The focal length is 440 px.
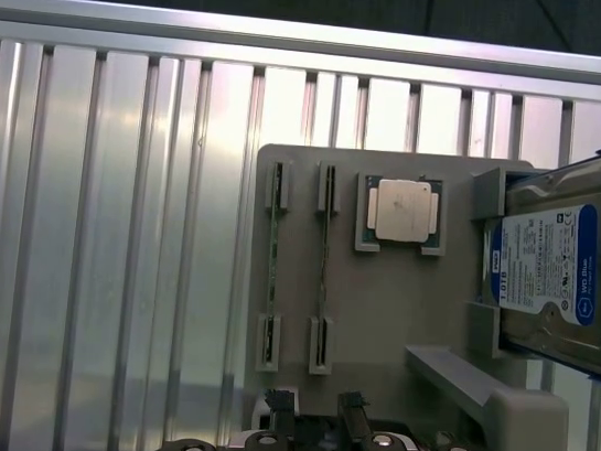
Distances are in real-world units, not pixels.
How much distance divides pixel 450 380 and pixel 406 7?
1.252 m

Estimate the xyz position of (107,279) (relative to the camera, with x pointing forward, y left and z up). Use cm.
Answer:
(31.7, 14.3, -4.0)

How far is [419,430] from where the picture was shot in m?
0.306

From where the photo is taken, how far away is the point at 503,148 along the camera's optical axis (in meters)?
0.336

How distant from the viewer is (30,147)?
0.321 m

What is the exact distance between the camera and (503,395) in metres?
0.183

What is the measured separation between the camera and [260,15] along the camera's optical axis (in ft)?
4.006

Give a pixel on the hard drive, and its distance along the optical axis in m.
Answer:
(560,267), 0.226 m

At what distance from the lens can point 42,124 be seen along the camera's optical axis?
323mm

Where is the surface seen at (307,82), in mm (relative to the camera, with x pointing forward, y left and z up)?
(336, -5, 109)

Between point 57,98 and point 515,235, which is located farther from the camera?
point 57,98

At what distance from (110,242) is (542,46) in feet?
4.486

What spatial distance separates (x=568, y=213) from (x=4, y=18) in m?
0.406

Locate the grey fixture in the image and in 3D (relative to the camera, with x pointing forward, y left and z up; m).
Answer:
(384, 304), at (0.313, -0.060, -0.058)

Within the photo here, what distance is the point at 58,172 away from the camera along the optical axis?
0.321m

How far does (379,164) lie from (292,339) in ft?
0.462

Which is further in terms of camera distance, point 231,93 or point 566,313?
point 231,93

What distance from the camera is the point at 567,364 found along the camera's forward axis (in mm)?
219
